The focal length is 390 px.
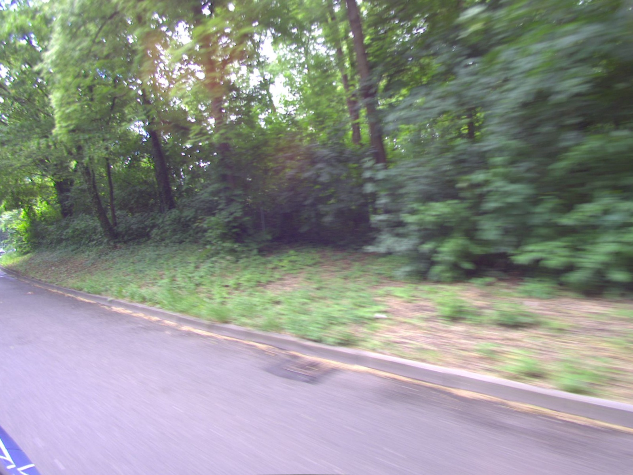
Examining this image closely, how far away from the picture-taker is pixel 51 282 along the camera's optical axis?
520 inches

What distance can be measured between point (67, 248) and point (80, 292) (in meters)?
12.6

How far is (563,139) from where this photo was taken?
593 cm

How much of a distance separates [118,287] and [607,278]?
9.88 m

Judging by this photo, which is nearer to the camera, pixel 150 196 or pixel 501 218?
pixel 501 218

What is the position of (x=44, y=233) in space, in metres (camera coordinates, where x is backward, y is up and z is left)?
(-24.34, 0.26, 17.09)

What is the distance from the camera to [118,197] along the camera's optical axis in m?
22.9

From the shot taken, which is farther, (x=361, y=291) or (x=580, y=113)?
(x=361, y=291)

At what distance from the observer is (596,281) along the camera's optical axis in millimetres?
5274

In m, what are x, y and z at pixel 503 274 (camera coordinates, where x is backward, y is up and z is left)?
(-6.31, -0.57, -2.94)

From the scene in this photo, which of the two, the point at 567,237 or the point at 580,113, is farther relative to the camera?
the point at 567,237

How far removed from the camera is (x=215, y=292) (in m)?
8.07

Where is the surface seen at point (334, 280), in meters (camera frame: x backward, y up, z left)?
(-8.19, -0.86, -0.37)

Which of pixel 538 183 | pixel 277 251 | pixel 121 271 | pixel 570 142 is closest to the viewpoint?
pixel 570 142

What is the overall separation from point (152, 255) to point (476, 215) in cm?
1090

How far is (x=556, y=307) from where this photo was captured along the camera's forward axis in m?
4.95

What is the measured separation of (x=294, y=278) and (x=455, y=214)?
3.86 meters

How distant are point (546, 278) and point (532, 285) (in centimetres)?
35

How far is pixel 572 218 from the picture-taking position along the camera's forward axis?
17.7 ft

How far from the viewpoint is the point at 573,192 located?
581 centimetres

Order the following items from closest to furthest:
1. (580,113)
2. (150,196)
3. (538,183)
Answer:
(580,113) < (538,183) < (150,196)

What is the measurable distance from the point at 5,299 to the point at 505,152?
12.3 m

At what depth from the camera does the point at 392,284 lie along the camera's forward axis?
279 inches
